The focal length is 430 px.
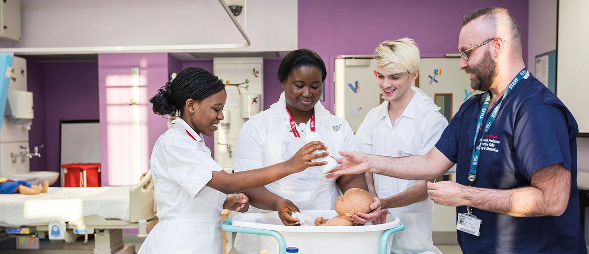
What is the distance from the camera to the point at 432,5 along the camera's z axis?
4598 millimetres

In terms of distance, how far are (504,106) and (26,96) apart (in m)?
4.97

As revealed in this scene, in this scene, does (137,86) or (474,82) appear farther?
(137,86)

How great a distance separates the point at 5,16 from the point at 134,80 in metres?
1.42

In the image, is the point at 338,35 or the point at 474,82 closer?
the point at 474,82

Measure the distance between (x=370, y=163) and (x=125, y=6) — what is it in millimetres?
4098

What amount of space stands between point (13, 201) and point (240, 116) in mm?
2366

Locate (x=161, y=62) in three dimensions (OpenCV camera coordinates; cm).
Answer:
(-151, -73, 491)

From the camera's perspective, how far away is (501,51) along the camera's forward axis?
1.40m

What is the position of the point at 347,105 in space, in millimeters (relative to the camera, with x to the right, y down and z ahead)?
(568, -227, 4668)

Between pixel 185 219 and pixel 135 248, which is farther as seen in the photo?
pixel 135 248

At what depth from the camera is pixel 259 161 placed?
1.82 meters

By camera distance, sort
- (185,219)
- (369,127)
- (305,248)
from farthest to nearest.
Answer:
1. (369,127)
2. (185,219)
3. (305,248)

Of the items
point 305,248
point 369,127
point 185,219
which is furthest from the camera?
point 369,127

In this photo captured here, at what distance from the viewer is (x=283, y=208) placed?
1.58m

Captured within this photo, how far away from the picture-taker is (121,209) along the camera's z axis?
3600 millimetres

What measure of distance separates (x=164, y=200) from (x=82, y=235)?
377cm

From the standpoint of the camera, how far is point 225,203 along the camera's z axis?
176cm

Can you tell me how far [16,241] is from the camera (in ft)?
14.6

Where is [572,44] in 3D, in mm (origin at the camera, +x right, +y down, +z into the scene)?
(2258, -669, 3514)

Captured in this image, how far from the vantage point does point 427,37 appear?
4.61 meters

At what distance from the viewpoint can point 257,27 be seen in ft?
15.4

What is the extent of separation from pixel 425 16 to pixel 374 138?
3.06 m
